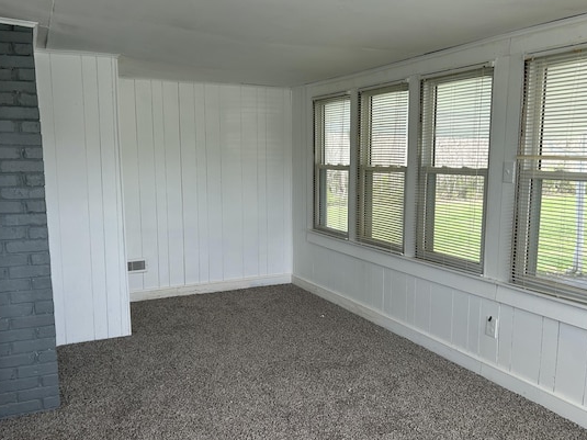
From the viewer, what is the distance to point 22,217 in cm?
277

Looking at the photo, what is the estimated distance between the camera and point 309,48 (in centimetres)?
355

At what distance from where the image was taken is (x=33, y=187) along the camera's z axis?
2782 millimetres

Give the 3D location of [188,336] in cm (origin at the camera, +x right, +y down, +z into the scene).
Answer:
(-86, 95, 408)

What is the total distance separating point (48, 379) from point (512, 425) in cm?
262

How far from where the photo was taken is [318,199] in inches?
210

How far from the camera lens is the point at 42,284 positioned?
283 centimetres

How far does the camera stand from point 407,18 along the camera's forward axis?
273 centimetres

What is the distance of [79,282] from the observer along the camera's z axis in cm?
391

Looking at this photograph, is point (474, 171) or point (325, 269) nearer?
point (474, 171)

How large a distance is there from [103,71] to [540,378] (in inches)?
144

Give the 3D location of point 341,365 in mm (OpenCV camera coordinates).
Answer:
(339, 1022, 3469)

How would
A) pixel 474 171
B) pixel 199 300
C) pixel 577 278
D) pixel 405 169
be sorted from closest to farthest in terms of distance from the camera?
pixel 577 278 → pixel 474 171 → pixel 405 169 → pixel 199 300

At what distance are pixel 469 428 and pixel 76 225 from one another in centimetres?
308

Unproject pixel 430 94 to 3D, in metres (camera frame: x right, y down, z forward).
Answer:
(1.01, -0.92, 3.69)

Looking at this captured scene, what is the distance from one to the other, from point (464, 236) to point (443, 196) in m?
0.35

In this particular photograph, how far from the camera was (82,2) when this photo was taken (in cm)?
250

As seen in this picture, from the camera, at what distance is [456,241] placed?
11.6ft

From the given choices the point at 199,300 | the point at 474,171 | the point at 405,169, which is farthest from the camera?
the point at 199,300

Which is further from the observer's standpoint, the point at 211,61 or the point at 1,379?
the point at 211,61

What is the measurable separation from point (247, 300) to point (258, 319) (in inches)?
25.5

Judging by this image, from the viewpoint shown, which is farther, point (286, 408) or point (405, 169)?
point (405, 169)

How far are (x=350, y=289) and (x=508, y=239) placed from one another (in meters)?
1.93
